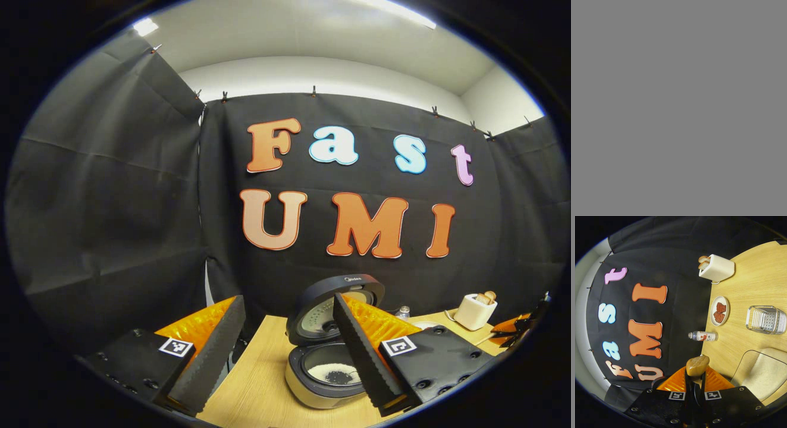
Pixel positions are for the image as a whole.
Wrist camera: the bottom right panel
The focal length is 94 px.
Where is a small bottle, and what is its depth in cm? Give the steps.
Location: (702, 336)
Edges: (688, 335), (717, 337)
Size in the image = √((717 − 688)² + (337 − 335)²) = 29 px
Real size ≈ 18.6 cm
Depth = focal length × real size ÷ size in the image = 94 × 18.6 ÷ 29 = 60.3 cm
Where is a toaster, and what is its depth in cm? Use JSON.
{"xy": [716, 269], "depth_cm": 39.1}
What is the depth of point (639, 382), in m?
0.778
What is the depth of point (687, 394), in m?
0.065
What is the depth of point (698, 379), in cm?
10.8
